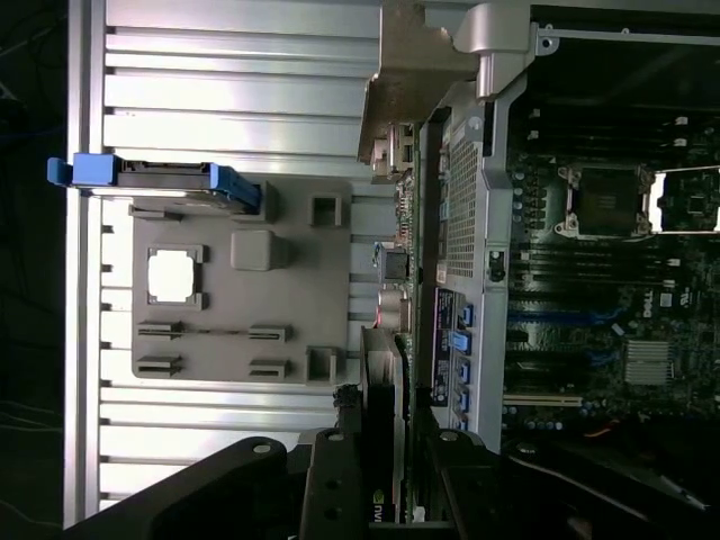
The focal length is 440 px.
Estimate the distance between the camera and the point at 325,439. Give it in cm.
~10.9 cm
Tell me the distance from the camera to the point at 667,413. Give it in cm.
~44.5 cm
At what distance from the camera does the point at 343,381 appear in cm?
~45.7 cm
Compute the depth of the point at 524,415 in camera coordinates. Give it in cm.
~44.0 cm
